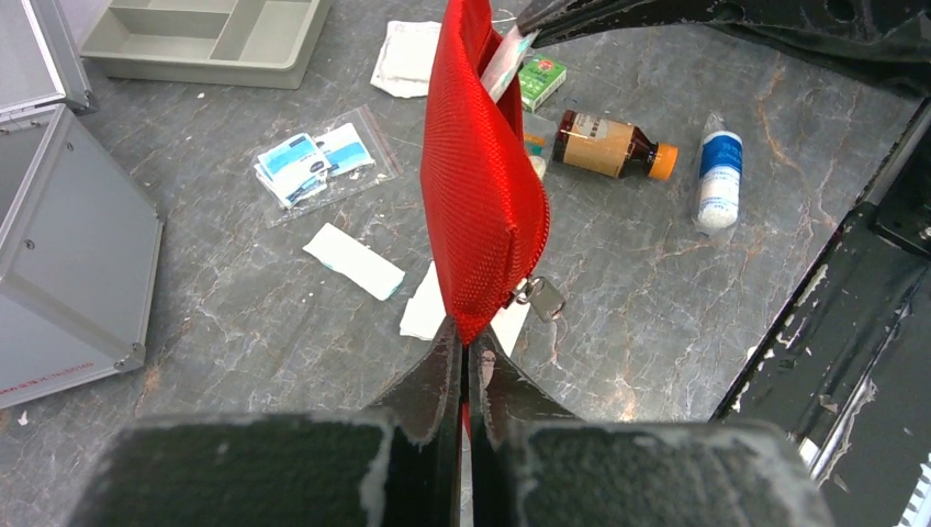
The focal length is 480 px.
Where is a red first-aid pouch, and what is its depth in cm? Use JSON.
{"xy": [486, 205], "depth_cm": 10.3}
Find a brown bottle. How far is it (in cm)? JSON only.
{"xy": [603, 145], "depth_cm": 38.6}
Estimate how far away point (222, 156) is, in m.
0.452
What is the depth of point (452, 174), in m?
0.124
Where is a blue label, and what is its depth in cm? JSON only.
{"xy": [722, 153], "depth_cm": 38.9}
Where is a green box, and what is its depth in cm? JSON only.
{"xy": [541, 76], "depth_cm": 44.8}
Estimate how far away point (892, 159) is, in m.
0.415
